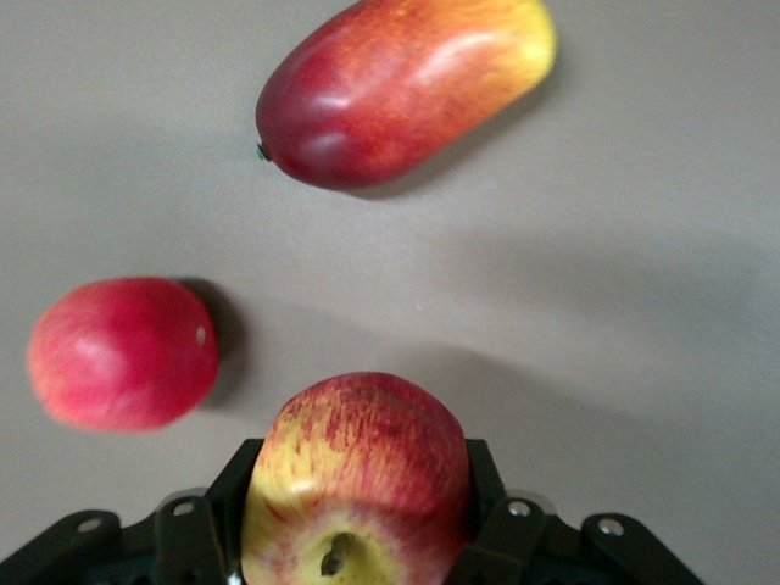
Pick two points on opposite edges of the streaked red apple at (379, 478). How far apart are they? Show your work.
True size ~ 5.7 cm
Endpoints: (251, 478), (469, 478)
Size in pixels = 469 - 251 = 218 px
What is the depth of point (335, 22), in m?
0.174
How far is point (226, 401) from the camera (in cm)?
26.2
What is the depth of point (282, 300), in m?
0.247
